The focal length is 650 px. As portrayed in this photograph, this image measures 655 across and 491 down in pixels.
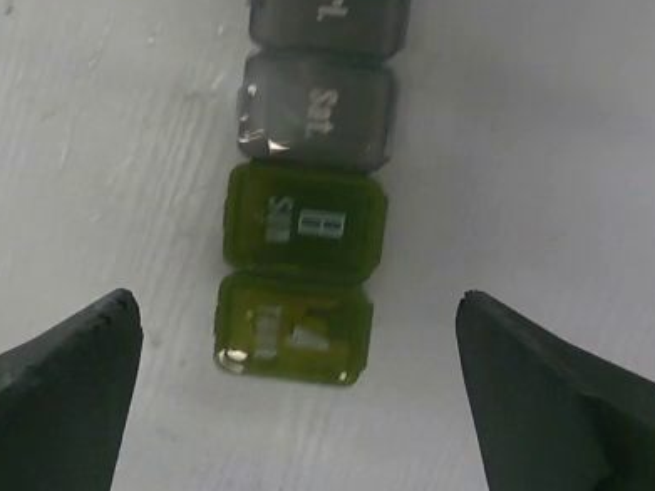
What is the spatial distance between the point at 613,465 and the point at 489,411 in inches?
1.95

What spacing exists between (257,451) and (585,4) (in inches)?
6.46

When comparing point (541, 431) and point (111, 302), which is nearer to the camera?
point (541, 431)

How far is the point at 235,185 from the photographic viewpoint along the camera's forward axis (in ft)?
0.558

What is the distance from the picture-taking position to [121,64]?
0.185 m

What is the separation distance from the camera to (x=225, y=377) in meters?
0.203

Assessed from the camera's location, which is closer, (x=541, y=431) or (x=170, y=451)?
(x=541, y=431)

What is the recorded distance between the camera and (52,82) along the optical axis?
187mm

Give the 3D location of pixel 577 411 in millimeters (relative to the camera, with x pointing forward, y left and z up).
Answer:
(88, -33, -22)

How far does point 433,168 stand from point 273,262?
0.055 metres

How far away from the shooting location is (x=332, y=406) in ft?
0.670

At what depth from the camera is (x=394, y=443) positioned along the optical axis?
8.12 inches

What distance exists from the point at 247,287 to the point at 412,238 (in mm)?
52

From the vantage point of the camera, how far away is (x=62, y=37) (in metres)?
0.184

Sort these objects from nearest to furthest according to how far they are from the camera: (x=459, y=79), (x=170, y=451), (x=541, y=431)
(x=541, y=431), (x=459, y=79), (x=170, y=451)

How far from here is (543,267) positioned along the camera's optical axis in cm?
19.4

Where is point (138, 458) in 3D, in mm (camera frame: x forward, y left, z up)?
(210, 61, -69)

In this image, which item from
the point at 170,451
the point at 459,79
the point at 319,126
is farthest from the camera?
the point at 170,451

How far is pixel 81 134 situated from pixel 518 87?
5.01 inches

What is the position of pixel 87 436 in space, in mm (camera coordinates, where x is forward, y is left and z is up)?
(113, 42, -33)

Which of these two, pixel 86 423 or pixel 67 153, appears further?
pixel 67 153

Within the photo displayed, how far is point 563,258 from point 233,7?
0.120m

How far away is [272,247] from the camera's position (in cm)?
17.1
